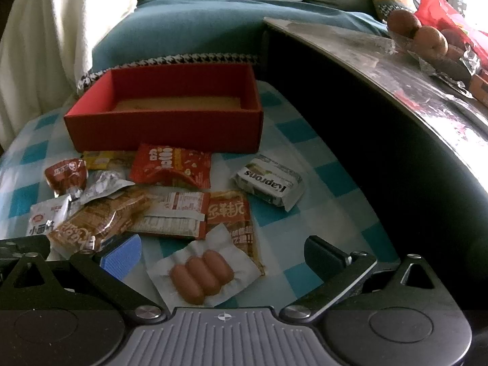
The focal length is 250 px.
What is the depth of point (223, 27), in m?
0.452
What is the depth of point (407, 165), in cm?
21.2
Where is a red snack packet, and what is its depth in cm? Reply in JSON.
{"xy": [66, 177], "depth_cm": 28.3}
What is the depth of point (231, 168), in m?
0.333
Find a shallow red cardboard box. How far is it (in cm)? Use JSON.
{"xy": [94, 128], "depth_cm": 32.1}
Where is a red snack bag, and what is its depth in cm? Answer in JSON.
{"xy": [156, 164], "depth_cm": 31.6}
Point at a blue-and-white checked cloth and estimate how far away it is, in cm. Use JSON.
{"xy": [332, 210], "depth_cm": 28.8}
